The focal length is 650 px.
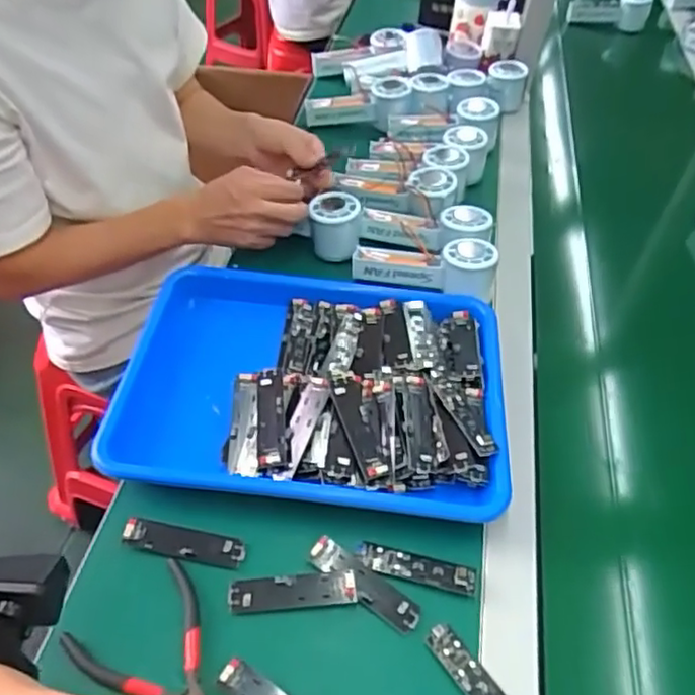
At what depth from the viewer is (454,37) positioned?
1072mm

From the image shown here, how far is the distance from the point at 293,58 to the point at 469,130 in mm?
1069

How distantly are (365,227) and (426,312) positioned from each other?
0.499 ft

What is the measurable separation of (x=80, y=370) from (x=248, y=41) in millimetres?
1885

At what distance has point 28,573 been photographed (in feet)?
1.04

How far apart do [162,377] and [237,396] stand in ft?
0.29

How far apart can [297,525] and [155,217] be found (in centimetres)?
38.6

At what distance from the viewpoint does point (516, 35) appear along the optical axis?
101.6 cm

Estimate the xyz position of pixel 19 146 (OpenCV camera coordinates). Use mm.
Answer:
(-309, -190, 615)

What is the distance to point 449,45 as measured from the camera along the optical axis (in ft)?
3.53

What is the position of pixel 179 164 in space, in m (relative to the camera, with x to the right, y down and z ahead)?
(-0.214, -0.234, 0.835)

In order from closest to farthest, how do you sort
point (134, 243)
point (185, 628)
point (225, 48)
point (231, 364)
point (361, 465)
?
point (185, 628) → point (361, 465) → point (231, 364) → point (134, 243) → point (225, 48)

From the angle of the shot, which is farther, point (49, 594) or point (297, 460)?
point (297, 460)

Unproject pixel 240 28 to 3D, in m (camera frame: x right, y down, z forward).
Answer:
(-0.392, -1.170, 2.396)

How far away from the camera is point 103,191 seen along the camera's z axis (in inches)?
27.80

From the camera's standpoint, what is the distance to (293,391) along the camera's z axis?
0.57 metres

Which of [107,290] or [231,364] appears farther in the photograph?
[107,290]

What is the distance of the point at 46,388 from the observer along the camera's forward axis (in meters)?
1.03

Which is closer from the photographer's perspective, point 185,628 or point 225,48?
point 185,628

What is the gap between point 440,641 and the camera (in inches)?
18.16

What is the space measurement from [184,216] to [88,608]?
0.40 metres

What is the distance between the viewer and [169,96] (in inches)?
30.35

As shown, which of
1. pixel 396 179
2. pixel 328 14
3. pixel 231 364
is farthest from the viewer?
pixel 328 14
